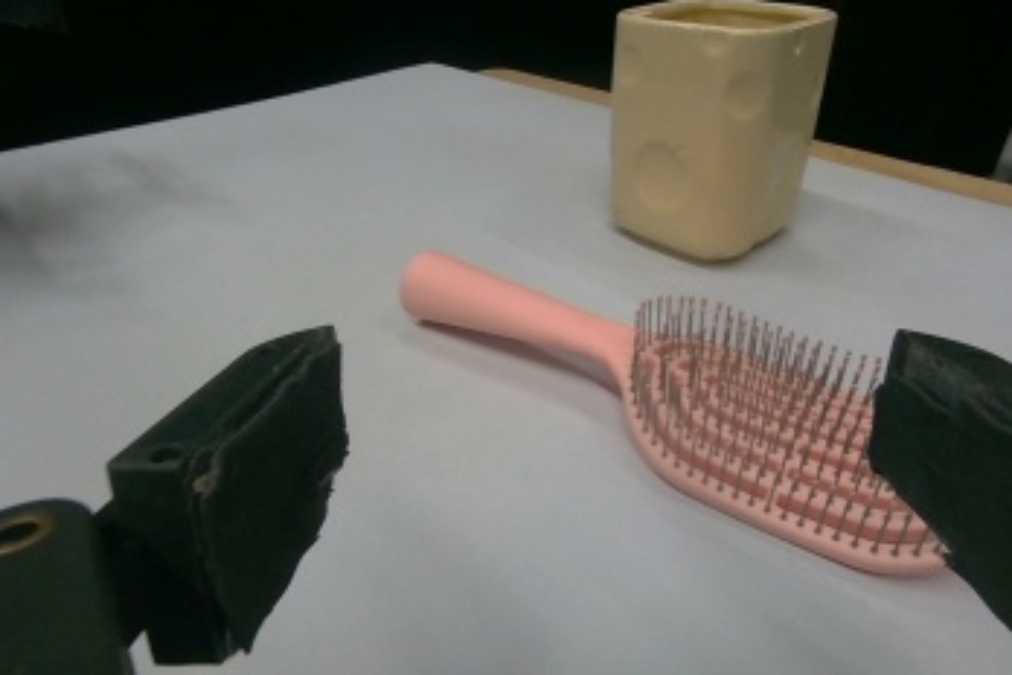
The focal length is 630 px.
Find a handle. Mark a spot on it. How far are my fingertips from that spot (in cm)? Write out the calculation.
Where the fingertips would meet: pixel (592, 362), depth: about 11.2 cm
Handle: pixel (452, 292), depth: about 25.2 cm
Ahead = object depth - fingertip depth = 25.2 - 11.2 = 14.0 cm
Right of the fingertips: about -4.5 cm
Down from the fingertips: about -2.0 cm
Straight-line distance = sqrt(ahead^2 + right^2 + down^2) = sqrt(14.0^2 + (-4.5)^2 + (-2.0)^2) = 14.8 cm
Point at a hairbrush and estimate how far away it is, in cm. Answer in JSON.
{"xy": [745, 397], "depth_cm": 20.2}
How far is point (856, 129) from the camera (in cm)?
165.3
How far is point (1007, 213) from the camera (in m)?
0.360
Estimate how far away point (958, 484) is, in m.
0.075
